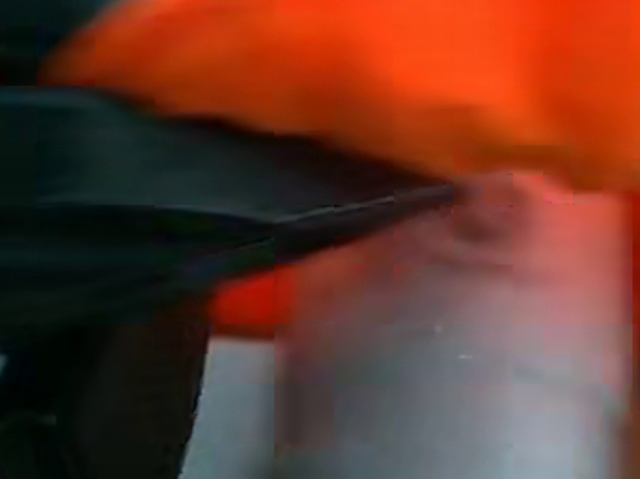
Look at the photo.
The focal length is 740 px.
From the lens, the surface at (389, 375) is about 0.08 m away.
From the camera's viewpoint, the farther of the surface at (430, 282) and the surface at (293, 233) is the surface at (430, 282).
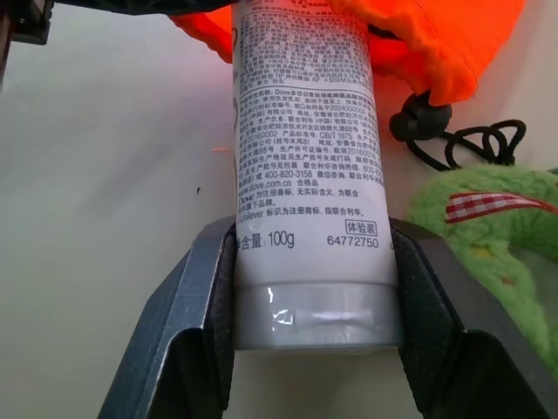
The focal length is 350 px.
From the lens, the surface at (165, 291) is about 0.06 m away.
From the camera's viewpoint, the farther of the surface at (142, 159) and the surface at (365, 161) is the surface at (142, 159).
